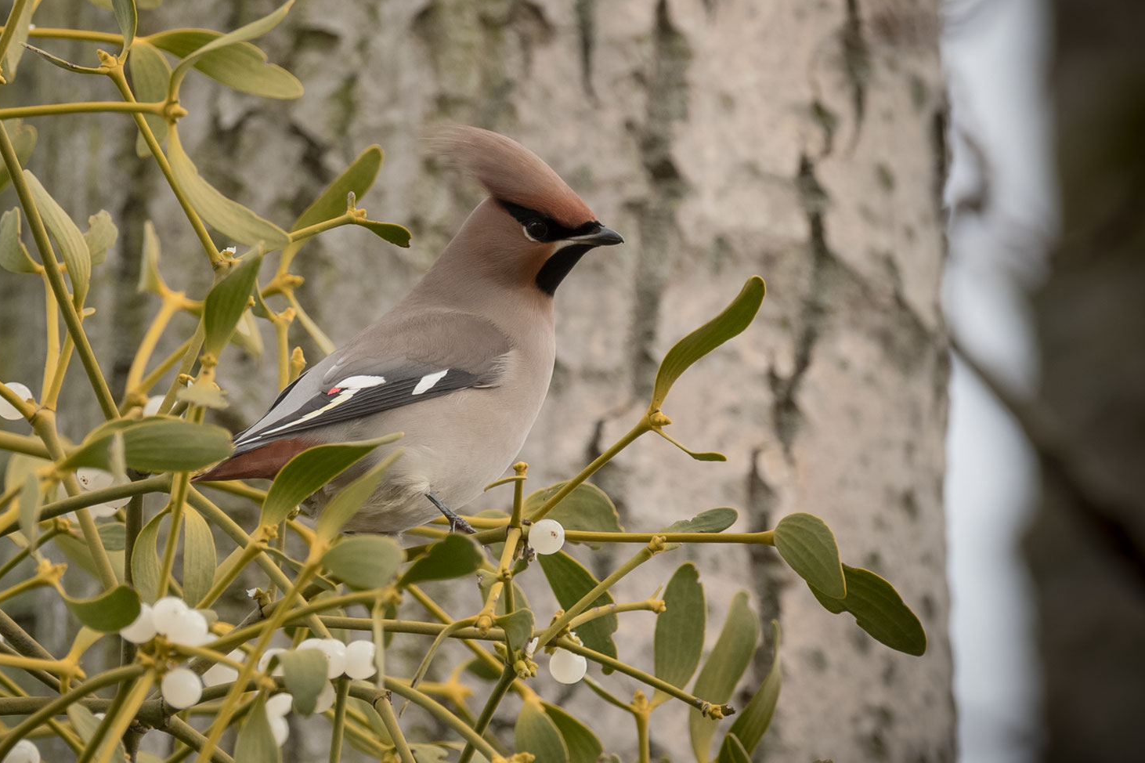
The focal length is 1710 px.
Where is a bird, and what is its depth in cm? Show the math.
Pixel: (445, 352)
Edges: (313, 507), (563, 182)
Size in the image = sqrt((563 - 313)^2 + (507 - 182)^2) = 410 px
Real size ≈ 11.3 cm
Depth = focal length * real size / size in the image = 1710 * 11.3 / 410 = 47.1 cm
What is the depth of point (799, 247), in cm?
53.4
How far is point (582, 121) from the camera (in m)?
0.527
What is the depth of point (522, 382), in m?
0.482
